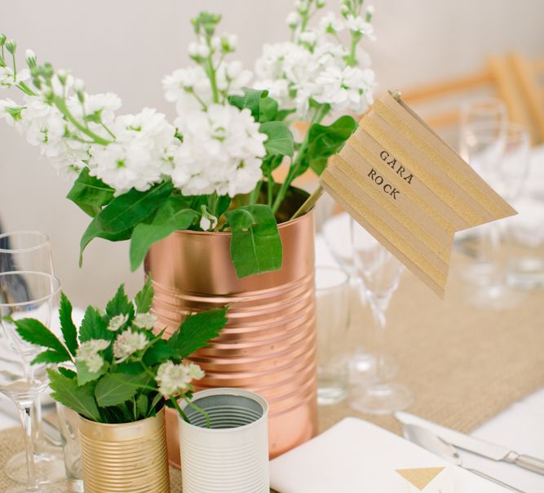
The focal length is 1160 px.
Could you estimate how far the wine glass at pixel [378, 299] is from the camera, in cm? 121.0
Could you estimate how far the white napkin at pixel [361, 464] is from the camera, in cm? 103.9
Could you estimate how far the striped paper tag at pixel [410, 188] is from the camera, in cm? 101.7
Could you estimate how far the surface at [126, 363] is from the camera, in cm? 91.0
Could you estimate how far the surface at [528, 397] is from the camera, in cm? 123.0
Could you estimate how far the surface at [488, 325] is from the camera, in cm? 140.5
